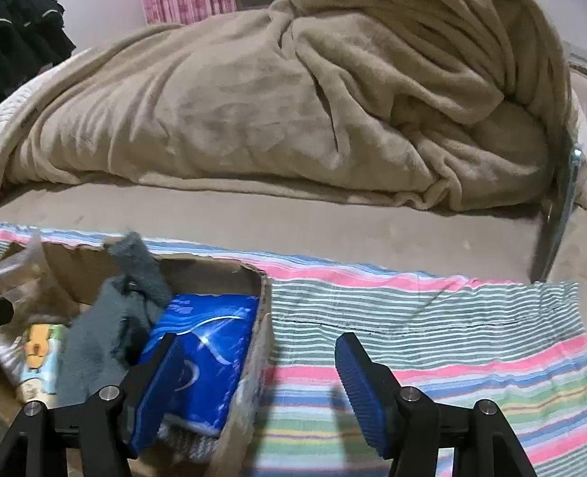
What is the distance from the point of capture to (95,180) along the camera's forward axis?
40.2cm

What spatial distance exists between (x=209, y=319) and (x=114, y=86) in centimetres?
43.1

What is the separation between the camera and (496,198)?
32.0cm

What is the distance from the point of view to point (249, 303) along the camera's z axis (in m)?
0.142

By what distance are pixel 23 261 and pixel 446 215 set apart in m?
0.433

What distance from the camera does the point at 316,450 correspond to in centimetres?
12.0

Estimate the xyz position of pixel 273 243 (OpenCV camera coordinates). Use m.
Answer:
(-0.021, 0.005, 0.289)

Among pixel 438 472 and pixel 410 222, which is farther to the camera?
pixel 410 222

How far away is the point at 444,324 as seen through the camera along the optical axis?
0.192 metres

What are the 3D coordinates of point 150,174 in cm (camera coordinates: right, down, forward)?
(-20.3, -9.6, 36.7)

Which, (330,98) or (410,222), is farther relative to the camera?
(410,222)

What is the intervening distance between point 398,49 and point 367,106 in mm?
83

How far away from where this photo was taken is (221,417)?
9.7 cm

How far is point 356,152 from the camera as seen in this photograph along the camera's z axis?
0.976 ft

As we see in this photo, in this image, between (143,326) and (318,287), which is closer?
(143,326)

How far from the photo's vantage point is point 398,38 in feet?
0.819

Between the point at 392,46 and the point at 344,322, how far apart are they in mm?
293

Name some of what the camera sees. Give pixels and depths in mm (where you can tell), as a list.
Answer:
- clear plastic bag (5,269)
- open cardboard box (260,329): 118 mm
- striped towel (426,329): 191 mm
- blue packet (213,338): 127 mm
- yellow-printed pack (38,346): 127 mm
- grey sock (102,343): 113 mm
